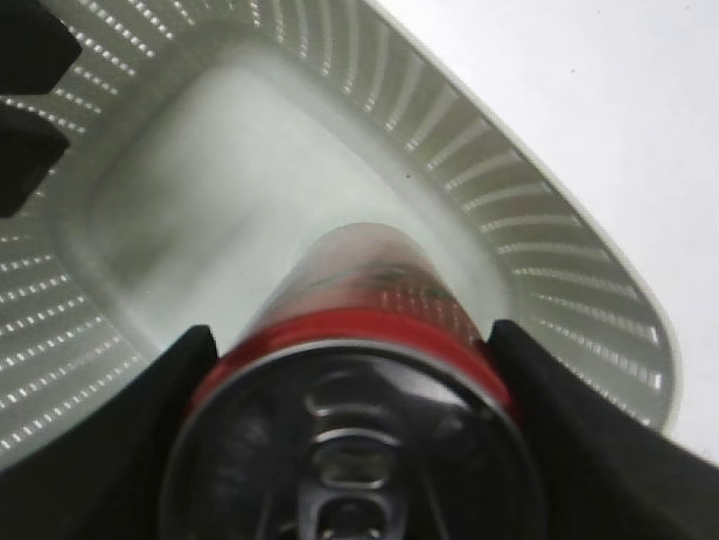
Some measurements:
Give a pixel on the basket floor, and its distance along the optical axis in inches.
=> (206, 215), 10 inches
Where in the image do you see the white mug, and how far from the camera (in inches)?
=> no white mug in this image
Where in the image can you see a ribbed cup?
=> not in view
